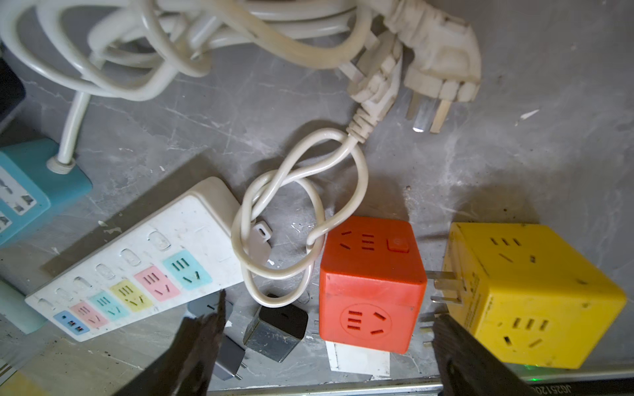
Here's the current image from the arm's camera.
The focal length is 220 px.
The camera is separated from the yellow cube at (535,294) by 10.9 cm.
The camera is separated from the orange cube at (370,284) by 12.3 cm.
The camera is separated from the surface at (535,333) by 11.8 cm.
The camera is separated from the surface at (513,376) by 6.4 cm.
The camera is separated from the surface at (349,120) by 14.4 cm.
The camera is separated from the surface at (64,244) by 24.6 cm.
